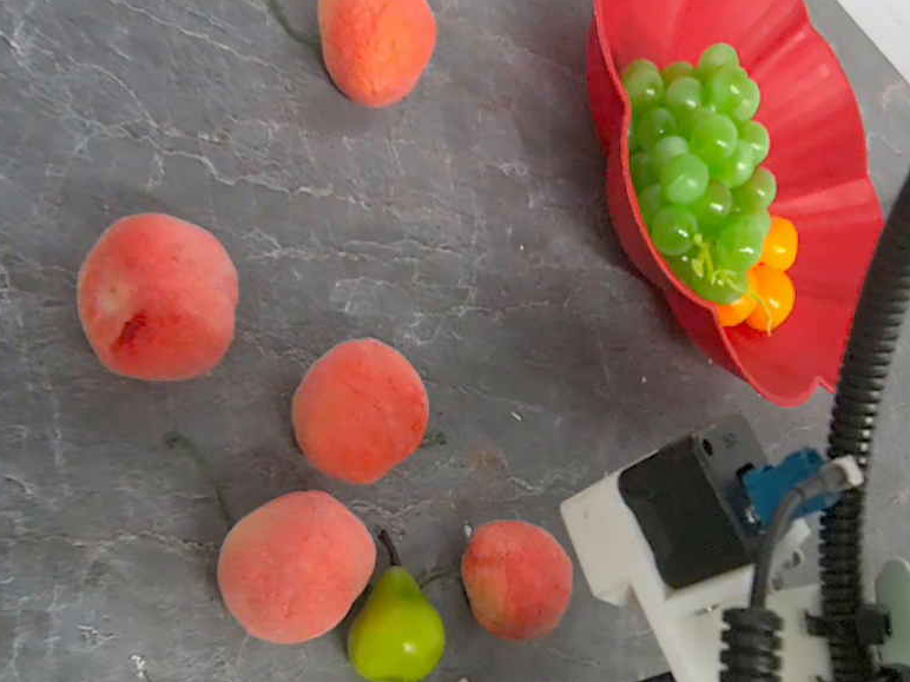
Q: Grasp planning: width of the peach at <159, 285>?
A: Around 0.040 m across.
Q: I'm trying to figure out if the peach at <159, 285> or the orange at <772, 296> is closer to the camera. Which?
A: Looks like the peach.
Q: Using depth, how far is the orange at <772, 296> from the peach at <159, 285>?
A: About 0.326 m.
